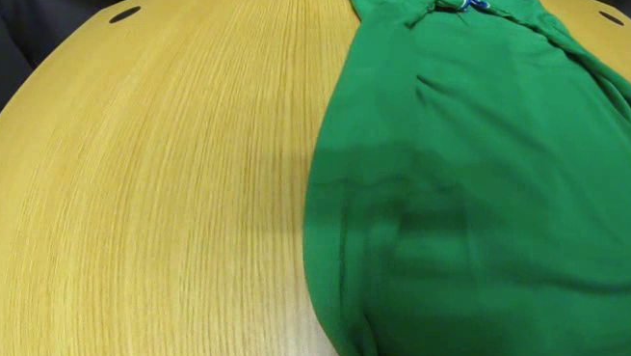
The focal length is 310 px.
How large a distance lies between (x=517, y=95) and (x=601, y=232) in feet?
0.38

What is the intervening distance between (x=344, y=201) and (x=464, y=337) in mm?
91

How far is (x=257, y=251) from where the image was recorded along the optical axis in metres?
0.14

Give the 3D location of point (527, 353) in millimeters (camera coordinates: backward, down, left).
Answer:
(-91, 84, -94)

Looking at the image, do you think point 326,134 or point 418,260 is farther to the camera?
point 326,134

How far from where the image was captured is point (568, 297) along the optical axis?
101 millimetres

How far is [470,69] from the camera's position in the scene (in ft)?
0.62

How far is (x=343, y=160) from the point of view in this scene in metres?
0.16

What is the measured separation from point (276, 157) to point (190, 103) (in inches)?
3.63

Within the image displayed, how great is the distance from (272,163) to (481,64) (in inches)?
6.71

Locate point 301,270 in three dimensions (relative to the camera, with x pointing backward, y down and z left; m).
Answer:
(-0.139, 0.049, 0.007)

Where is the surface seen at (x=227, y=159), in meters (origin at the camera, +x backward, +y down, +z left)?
(-0.173, -0.013, 0.050)

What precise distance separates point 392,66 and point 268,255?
0.516 ft

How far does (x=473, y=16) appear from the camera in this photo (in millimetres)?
239

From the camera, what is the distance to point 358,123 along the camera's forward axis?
17.1 cm

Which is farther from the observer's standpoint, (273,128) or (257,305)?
(273,128)

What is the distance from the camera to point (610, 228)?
0.374 ft

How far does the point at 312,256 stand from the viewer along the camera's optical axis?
0.445 feet

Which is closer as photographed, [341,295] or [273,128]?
[341,295]

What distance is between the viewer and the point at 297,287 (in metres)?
0.13

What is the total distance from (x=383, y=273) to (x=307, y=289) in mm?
35
